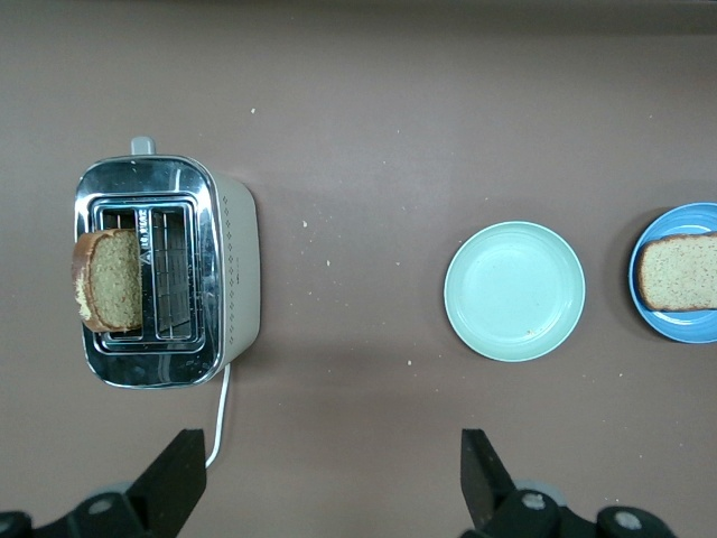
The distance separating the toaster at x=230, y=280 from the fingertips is 350 mm.
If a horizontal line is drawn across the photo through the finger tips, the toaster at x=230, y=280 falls above it.
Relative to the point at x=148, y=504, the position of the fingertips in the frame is higher.
